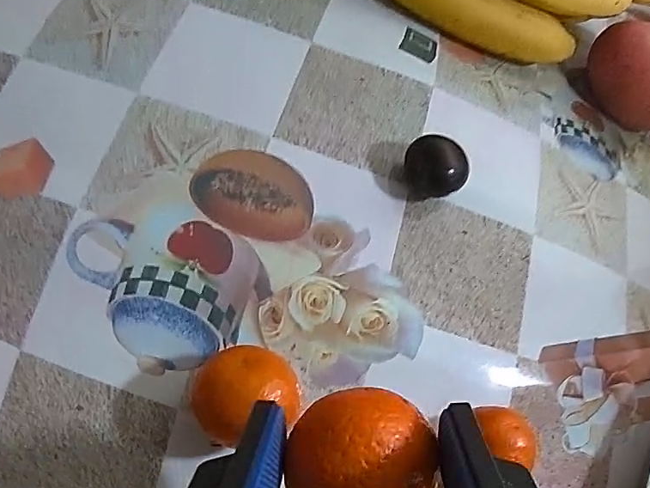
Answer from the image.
Q: What's the grasp width for the lone dark plum?
A: It measures about 2.9 centimetres.
Q: Compute the depth of the lone dark plum in camera coordinates.
A: About 22.4 centimetres.
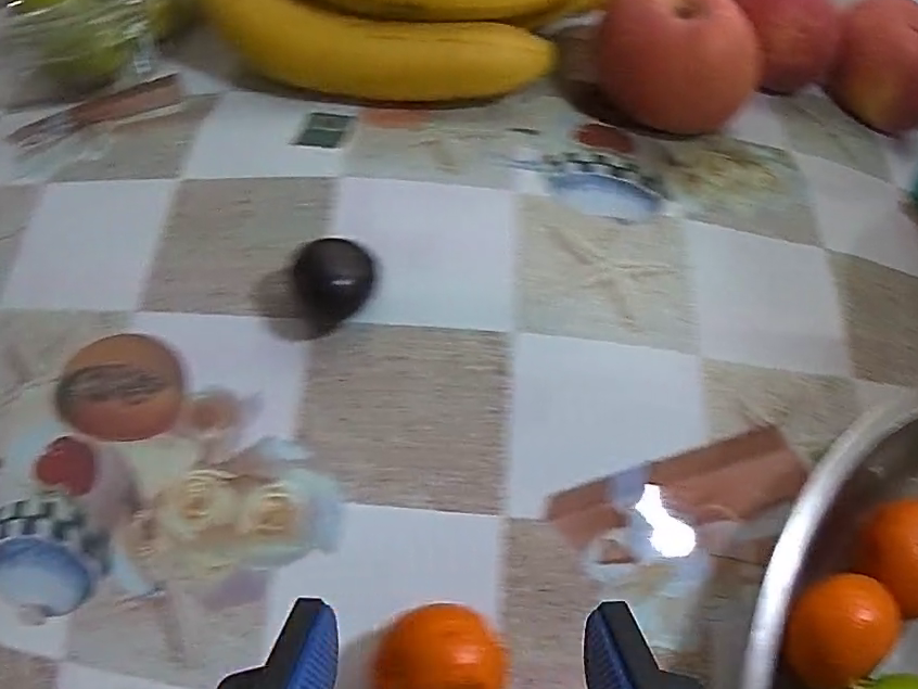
Q: What's the grasp width for the dark plum?
A: It measures about 2.7 centimetres.
Q: Compute the depth of the dark plum in camera coordinates.
A: About 20.1 centimetres.
